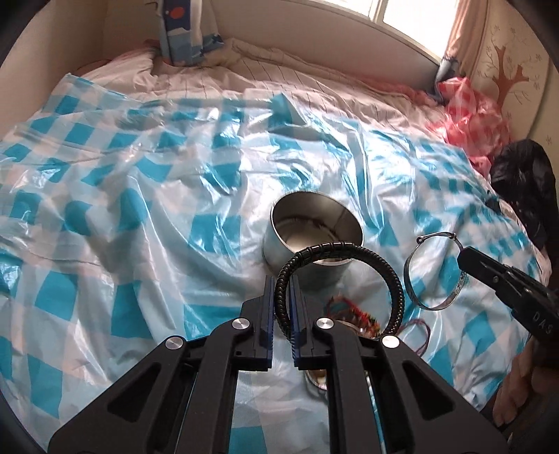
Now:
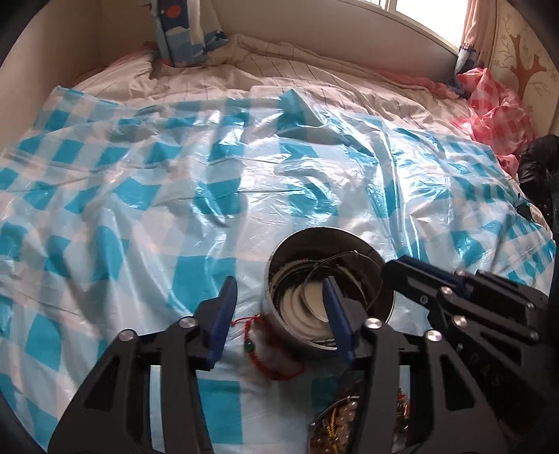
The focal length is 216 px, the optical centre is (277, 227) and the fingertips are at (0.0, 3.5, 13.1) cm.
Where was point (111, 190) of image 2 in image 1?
[131, 165]
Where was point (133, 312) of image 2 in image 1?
[158, 254]
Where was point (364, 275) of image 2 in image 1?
[340, 233]
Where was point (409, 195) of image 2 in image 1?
[377, 181]
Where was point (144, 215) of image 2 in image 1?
[161, 186]
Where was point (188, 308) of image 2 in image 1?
[206, 249]
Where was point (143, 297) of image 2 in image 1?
[166, 243]
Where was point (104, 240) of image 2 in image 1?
[131, 199]
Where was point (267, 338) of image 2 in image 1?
[268, 269]
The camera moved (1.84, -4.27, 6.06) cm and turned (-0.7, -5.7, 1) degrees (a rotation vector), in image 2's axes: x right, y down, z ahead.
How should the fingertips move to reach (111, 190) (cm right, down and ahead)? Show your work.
Same point in image 1: (131, 165)
Lens distortion: too large to triangulate
Estimated depth ~ 20.3 cm
Right of the camera ~ -20.2 cm
Down from the camera ~ -4.5 cm
From the fingertips = (right, down, depth) - fingertips = (-20.2, -4.5, 20.3) - (0.0, 3.5, 13.1) = (-20.2, -8.0, 7.2) cm
Between the fingers? no
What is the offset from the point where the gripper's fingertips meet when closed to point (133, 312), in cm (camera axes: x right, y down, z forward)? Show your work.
Same point in image 1: (158, 254)
Lens distortion: too large to triangulate
Estimated depth ~ 12.9 cm
Right of the camera ~ -11.1 cm
Down from the camera ~ 6.5 cm
From the fingertips = (right, down, depth) - fingertips = (-11.1, 6.5, 12.9) - (0.0, 3.5, 13.1) = (-11.1, 3.0, -0.2) cm
Between the fingers? no
